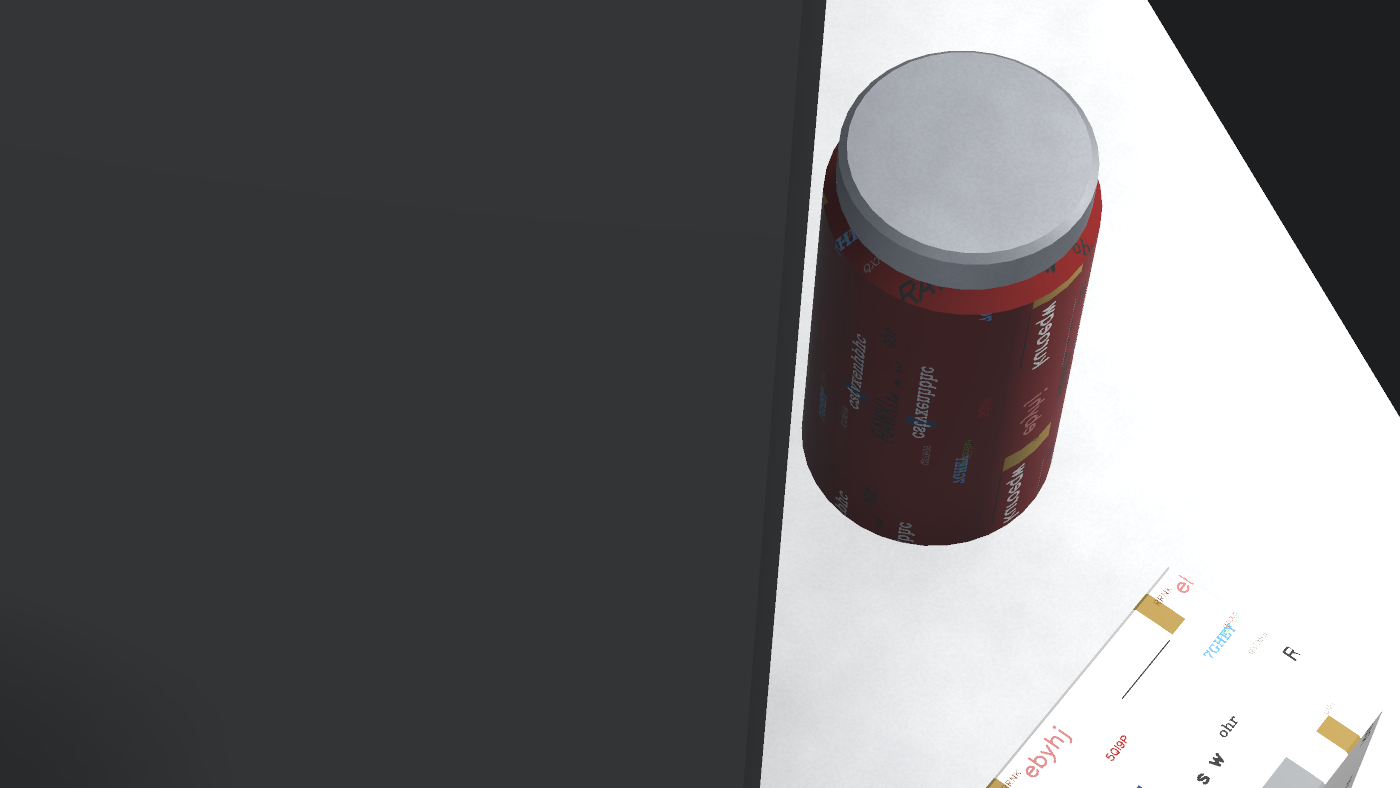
Question: Now determine: the jar at [948, 295] or point [1385, 213], which is farther from the camera?
Answer: It's point [1385, 213].

Question: Depth reading at point [932, 247]?
Answer: Roughly 88.4 centimeters from the viewpoint.

Question: distance camera point [825, 214]
Answer: Roughly 91.2 centimeters.

Question: What's the depth to point [491, 422]?
Answer: Approximately 61.5 centimeters.

